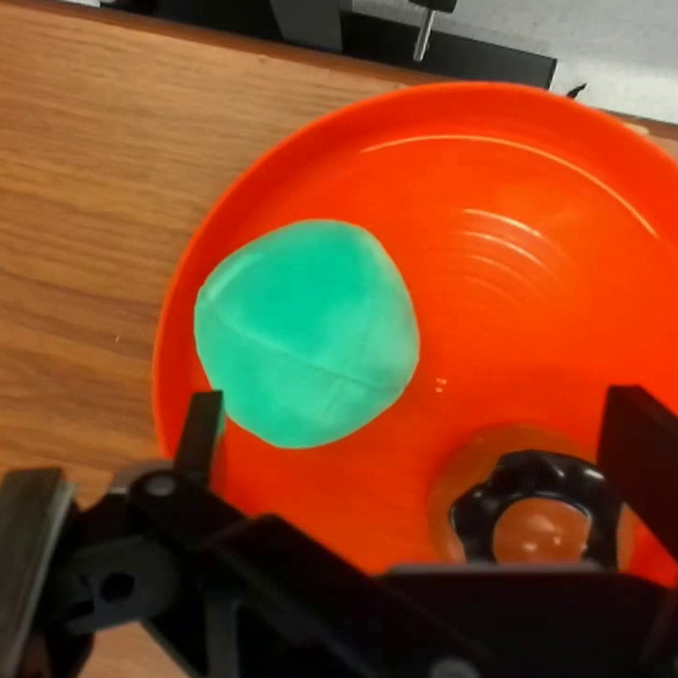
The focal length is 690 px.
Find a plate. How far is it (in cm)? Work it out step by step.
Position in the image: (603, 311)
Opposite edges: (367, 99), (493, 462)
Apparent size = √((493 − 367)² + (462 − 99)²) = 384 px
Real size ≈ 11.7 cm
Distance = focal length × real size / apparent size = 690 × 11.7 / 384 = 21.0 cm
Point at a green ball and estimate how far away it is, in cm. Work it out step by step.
Position in the image: (305, 329)
Opposite edges: (259, 238), (355, 431)
Apparent size = √((355 − 259)² + (431 − 238)²) = 216 px
Real size ≈ 6.0 cm
Distance = focal length × real size / apparent size = 690 × 6.0 / 216 = 19.2 cm
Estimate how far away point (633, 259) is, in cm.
21.8
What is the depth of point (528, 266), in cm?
22.3
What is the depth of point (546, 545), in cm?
20.3
